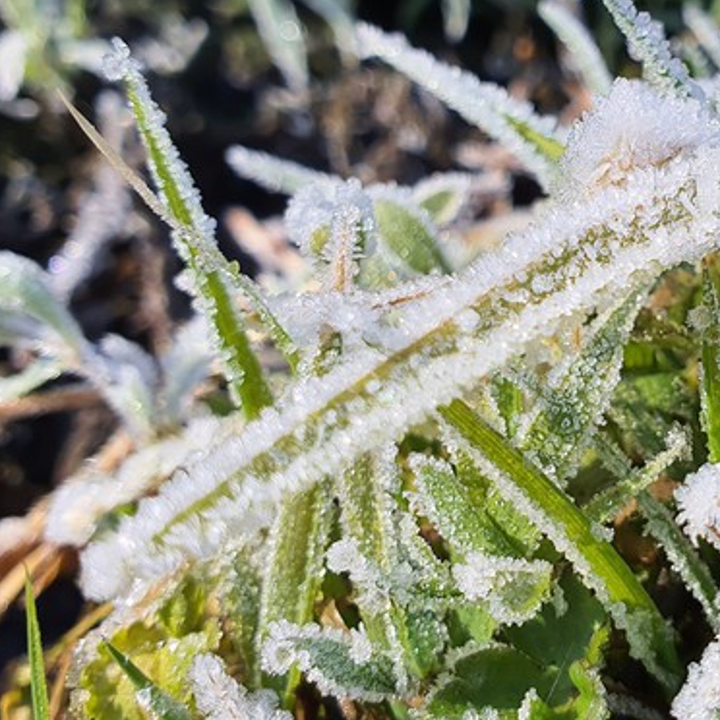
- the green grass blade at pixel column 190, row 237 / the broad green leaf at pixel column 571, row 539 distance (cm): 4.8
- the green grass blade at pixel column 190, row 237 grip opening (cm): 0.3
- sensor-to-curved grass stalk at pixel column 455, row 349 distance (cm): 16.3
